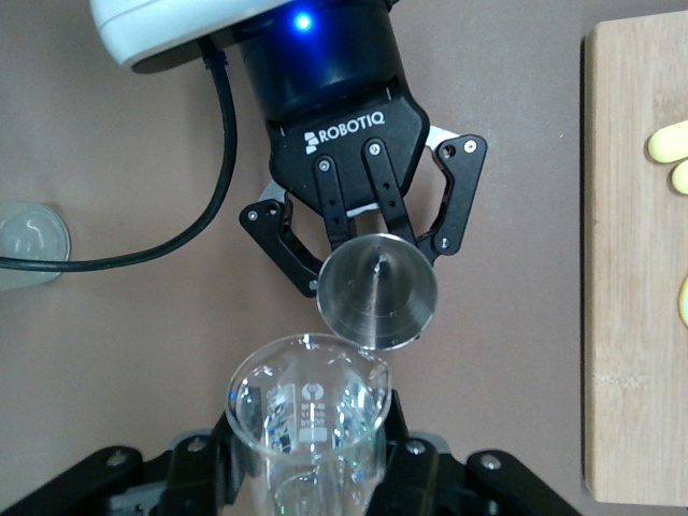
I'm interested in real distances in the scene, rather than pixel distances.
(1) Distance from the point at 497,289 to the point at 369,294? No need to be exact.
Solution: It comes to 18 cm.
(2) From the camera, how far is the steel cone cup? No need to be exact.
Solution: About 16 cm from the camera.
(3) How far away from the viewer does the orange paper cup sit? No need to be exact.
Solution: I can't find the orange paper cup in this picture.
